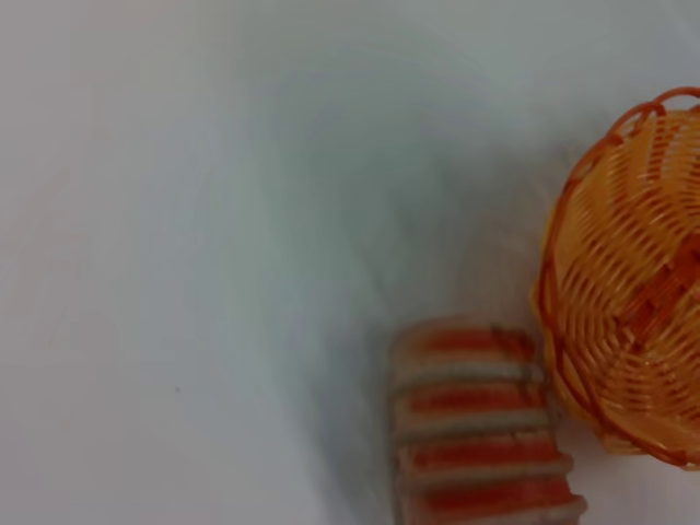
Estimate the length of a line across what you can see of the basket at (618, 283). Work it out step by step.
Physical size ≈ 12.3 cm
Opposite edges: (616, 121), (616, 452)
Size in the image = 452 - 121 = 331 px
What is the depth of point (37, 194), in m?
0.235
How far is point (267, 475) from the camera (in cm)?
22.2
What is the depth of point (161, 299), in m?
0.234
